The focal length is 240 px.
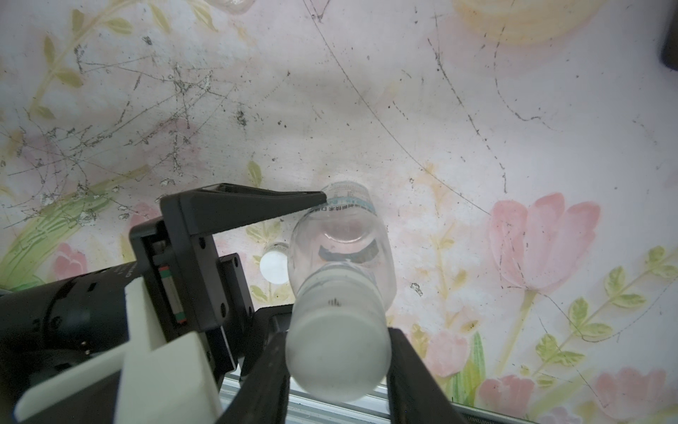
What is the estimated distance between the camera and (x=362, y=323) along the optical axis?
0.081 metres

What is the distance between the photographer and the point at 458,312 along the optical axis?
0.271 meters

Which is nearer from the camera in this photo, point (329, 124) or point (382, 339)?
point (382, 339)

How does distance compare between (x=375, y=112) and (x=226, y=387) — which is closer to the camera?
(x=375, y=112)

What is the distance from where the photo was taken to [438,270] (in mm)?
261

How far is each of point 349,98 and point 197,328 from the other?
0.205m

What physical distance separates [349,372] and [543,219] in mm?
258

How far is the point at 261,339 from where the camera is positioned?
164mm

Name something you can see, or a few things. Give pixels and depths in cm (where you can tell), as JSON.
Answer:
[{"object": "short clear bottle", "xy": [341, 242]}, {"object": "white bottle cap", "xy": [337, 352], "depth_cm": 8.4}]

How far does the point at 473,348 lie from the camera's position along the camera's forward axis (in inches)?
11.04

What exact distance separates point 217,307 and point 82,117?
0.279 meters

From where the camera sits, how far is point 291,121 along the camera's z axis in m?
0.236

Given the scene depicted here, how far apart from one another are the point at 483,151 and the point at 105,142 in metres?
0.396

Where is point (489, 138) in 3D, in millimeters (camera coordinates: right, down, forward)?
(145, -60, 224)

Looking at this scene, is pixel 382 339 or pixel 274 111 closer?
pixel 382 339

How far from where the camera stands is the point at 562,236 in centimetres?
24.0

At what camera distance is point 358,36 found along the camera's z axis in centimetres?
21.4

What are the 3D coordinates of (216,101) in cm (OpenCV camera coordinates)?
(-11.9, -9.9, 23.8)
